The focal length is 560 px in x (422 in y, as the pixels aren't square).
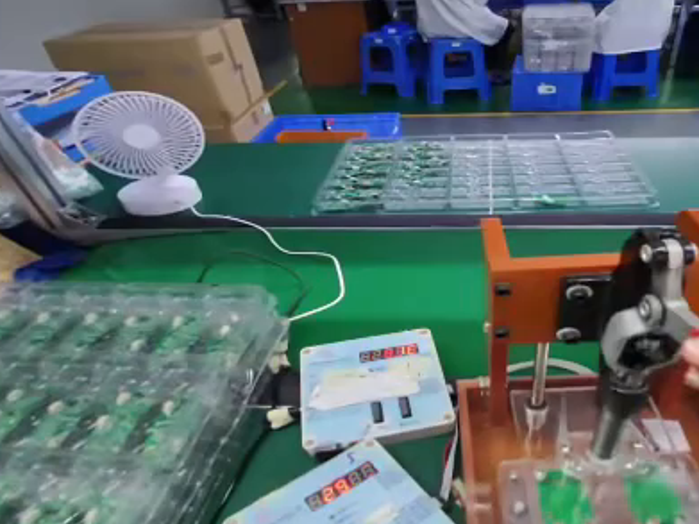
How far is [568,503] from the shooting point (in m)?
0.340

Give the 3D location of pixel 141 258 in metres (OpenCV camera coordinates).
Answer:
(-0.307, -0.012, 0.932)

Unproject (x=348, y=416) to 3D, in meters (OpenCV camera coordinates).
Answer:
(0.003, 0.160, 0.466)

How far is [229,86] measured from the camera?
2.149 meters

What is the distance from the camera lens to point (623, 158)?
860 millimetres

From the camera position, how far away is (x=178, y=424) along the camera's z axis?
46.3 cm

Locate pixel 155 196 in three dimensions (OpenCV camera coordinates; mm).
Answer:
(-287, -137, 920)

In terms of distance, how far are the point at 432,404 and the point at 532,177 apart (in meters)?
0.552

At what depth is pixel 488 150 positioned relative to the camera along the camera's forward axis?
0.967 m

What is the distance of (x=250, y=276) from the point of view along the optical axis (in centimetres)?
94.5

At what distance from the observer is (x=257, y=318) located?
0.537 m

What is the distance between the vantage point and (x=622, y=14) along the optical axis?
2.795 m

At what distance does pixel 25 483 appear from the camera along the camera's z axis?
1.447ft
